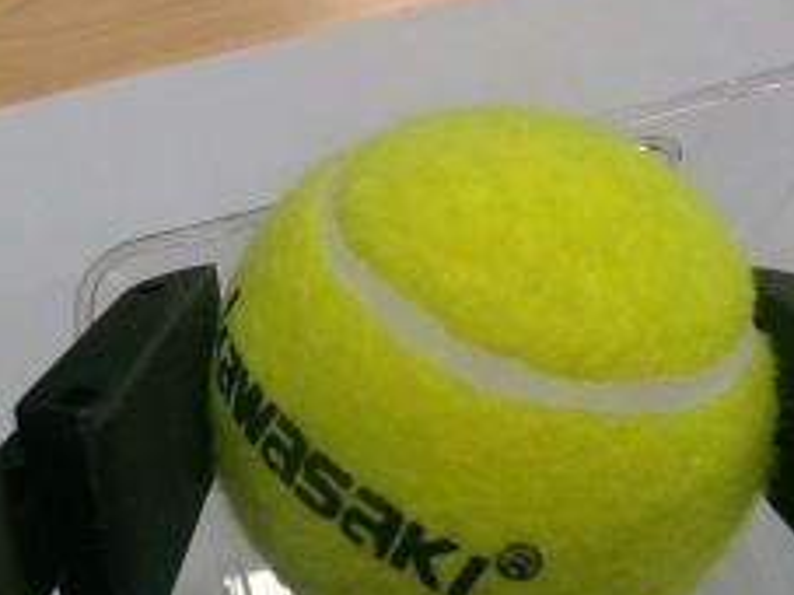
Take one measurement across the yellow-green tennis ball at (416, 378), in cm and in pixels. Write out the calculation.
Physical span: about 6.9 cm
Edge pixels: (218, 356), (775, 418)
Apparent span = sqrt((775 - 218)^2 + (418 - 356)^2) = 560 px
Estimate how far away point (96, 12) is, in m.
0.292
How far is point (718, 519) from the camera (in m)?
0.087
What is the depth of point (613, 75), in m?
0.245
